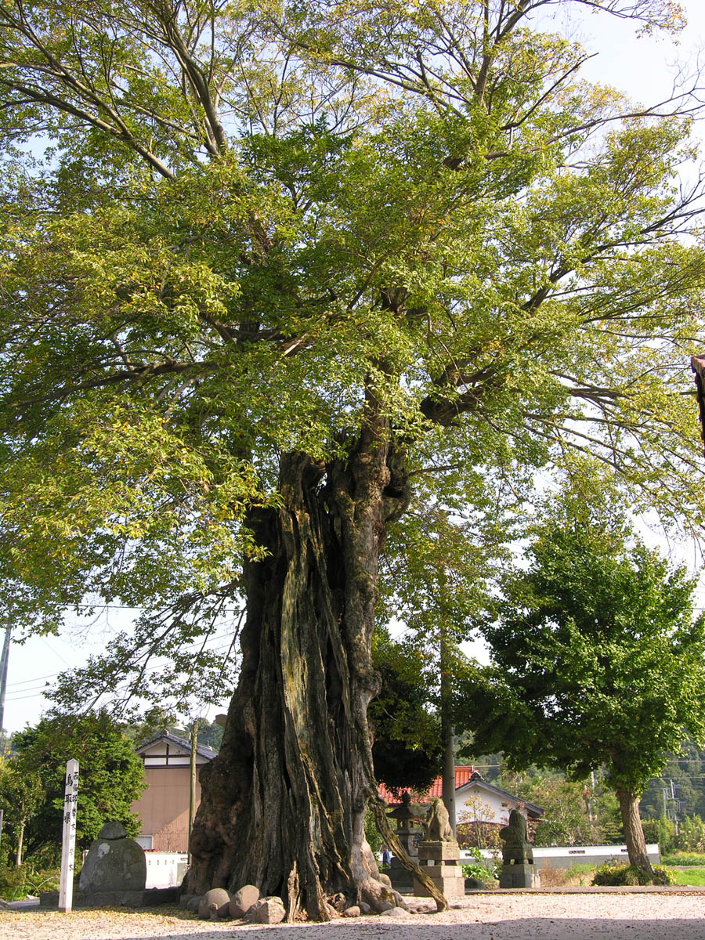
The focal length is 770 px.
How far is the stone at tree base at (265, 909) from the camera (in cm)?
819.5
